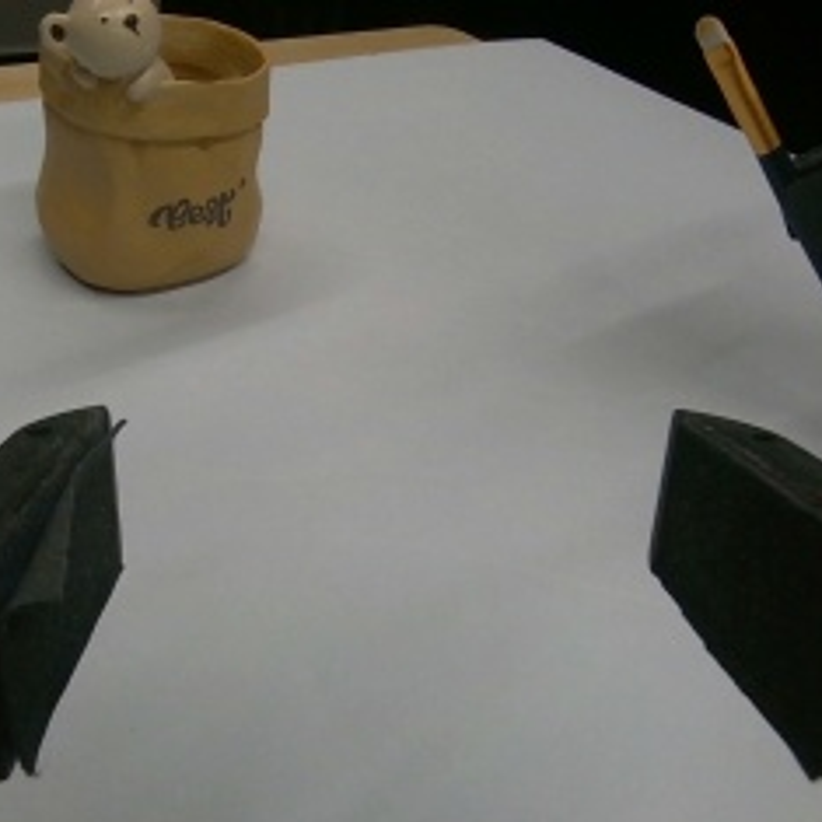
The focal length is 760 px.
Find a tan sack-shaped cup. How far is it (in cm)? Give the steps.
Position in the image: (148, 180)
Opposite edges: (48, 143), (258, 148)
Size in the image = sqrt((258 - 48)**2 + (148 - 143)**2) = 210 px
Physical size ~ 7.2 cm
Distance = focal length * physical size / size in the image = 760 * 7.2 / 210 = 26.1 cm
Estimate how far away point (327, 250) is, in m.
0.331
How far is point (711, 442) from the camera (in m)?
0.088
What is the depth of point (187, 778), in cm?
16.2
